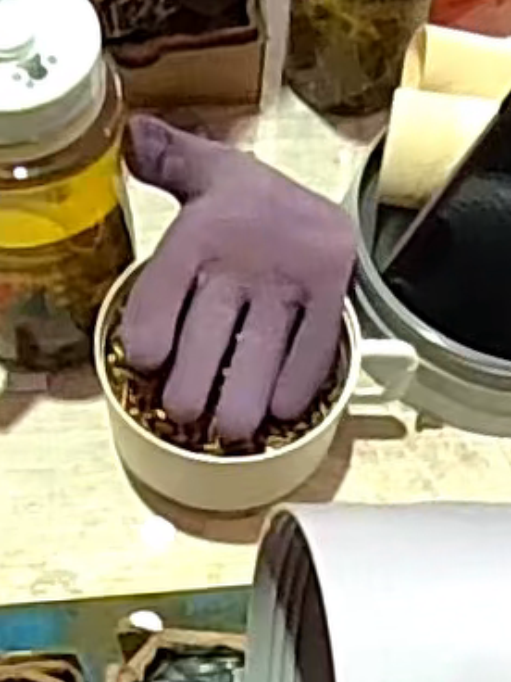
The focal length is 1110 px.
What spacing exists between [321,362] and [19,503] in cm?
15.1

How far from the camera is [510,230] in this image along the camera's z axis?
2.226 feet

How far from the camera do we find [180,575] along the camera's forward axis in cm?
48.7

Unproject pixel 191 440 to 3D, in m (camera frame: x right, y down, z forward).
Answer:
(-0.026, 0.041, 0.457)

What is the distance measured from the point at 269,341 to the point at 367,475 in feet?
0.31

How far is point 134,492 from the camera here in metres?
0.51

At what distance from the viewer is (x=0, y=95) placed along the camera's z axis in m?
0.37

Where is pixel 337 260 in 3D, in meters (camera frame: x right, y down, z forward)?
(0.035, -0.034, 0.473)

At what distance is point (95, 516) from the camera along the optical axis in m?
0.50

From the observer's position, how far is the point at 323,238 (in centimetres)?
47.3

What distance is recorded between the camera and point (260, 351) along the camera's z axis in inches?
18.34

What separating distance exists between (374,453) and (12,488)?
0.554ft

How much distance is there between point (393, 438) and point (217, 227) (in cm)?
13.6

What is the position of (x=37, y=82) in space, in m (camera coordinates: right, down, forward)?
(-0.075, -0.089, 0.379)

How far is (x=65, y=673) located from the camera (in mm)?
403

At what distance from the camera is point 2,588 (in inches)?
18.94

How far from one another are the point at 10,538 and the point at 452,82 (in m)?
0.29

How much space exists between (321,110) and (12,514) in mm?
278
